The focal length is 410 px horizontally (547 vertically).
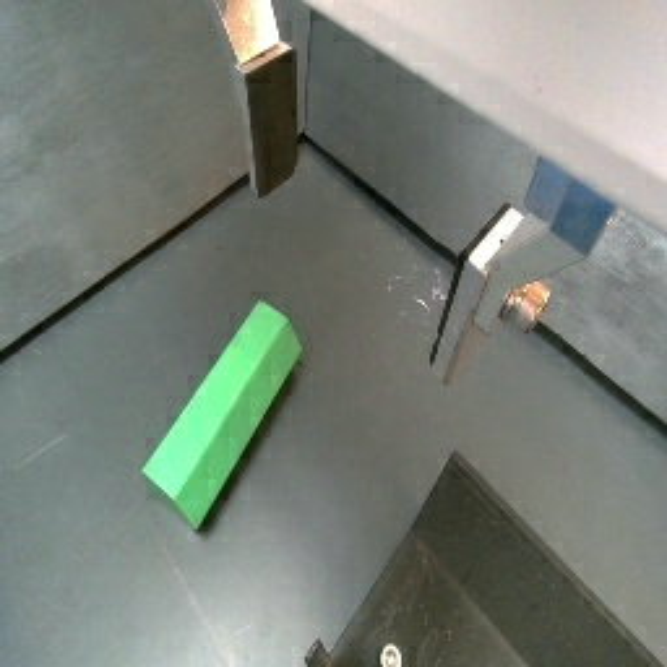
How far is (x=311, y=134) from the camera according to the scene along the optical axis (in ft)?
1.270

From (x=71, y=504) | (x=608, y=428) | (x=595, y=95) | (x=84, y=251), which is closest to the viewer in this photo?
(x=595, y=95)

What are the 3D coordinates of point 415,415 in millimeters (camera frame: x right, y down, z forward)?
(57, 38, 260)

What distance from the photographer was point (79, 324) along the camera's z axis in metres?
0.292

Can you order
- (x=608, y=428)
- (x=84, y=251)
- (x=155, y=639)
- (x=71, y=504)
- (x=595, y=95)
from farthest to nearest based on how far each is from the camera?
(x=84, y=251) → (x=608, y=428) → (x=71, y=504) → (x=155, y=639) → (x=595, y=95)

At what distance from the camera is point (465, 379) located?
27.2 cm

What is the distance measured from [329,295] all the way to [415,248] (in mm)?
79

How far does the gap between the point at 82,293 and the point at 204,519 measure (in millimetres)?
171

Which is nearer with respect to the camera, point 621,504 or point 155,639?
point 155,639

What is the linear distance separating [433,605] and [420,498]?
0.044 meters

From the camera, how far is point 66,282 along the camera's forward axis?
29.0cm

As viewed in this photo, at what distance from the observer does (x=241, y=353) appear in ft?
0.778

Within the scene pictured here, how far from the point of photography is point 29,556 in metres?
0.220

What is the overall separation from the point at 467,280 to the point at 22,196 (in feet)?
0.984

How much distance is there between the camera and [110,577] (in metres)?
0.215

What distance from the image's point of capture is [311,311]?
0.299m

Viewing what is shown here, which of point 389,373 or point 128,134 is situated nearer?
point 389,373

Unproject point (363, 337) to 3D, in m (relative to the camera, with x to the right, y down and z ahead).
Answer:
(0.027, 0.000, 0.288)

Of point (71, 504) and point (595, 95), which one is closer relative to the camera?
point (595, 95)

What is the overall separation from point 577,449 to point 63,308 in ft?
1.177

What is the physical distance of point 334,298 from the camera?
0.305 m

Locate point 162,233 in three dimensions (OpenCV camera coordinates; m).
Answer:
(-0.130, -0.062, 0.324)

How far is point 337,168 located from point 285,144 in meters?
0.249
